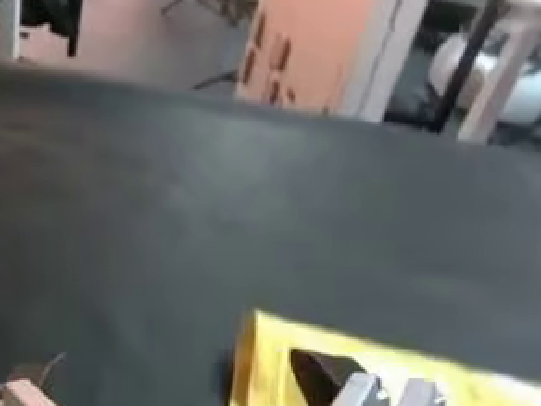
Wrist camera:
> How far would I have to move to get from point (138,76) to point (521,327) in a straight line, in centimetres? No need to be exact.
233 centimetres
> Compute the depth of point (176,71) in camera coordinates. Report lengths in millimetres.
2701 millimetres
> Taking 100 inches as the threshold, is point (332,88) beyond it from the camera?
No
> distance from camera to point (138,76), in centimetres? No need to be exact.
256 centimetres
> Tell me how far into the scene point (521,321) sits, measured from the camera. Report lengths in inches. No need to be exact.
17 inches
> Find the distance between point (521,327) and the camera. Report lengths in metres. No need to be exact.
0.43 metres
